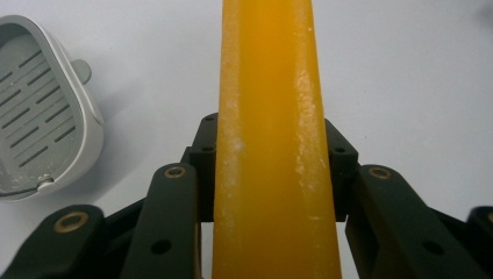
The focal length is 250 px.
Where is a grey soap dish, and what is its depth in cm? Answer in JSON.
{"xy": [50, 114], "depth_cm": 17.5}
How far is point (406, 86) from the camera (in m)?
0.239
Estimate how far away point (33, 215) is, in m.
0.192
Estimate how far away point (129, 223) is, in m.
0.072
